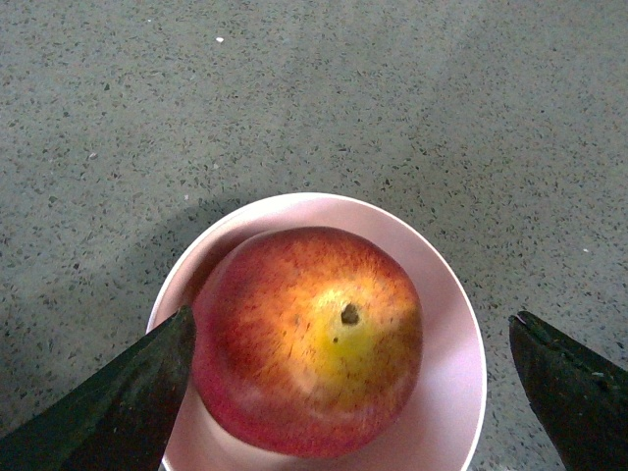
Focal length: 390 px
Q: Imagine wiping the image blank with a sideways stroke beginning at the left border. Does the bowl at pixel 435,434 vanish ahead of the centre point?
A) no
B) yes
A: A) no
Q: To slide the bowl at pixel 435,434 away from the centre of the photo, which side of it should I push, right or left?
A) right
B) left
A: B) left
